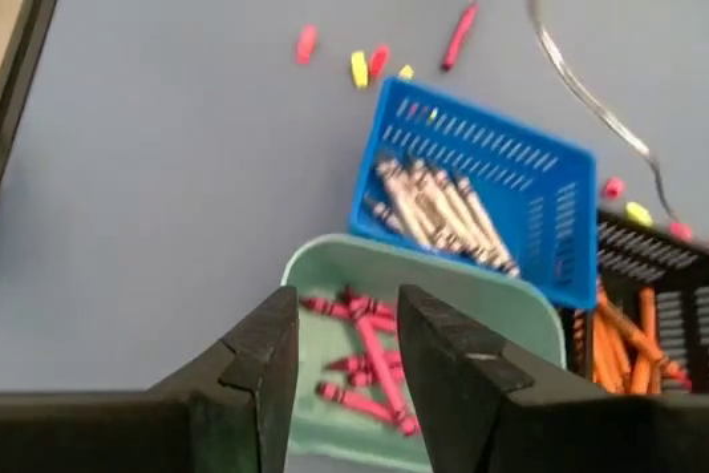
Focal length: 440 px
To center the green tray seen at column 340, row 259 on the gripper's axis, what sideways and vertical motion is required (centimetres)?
right: 0.6cm; down: 4.0cm

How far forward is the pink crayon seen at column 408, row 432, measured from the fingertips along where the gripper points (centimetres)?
9.6cm

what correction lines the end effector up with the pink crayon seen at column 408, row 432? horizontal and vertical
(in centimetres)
right: 4.5cm; down: 13.4cm

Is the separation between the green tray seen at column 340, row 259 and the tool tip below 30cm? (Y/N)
Y

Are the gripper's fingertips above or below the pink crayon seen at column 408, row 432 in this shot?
above

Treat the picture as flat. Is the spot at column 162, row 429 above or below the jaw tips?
below

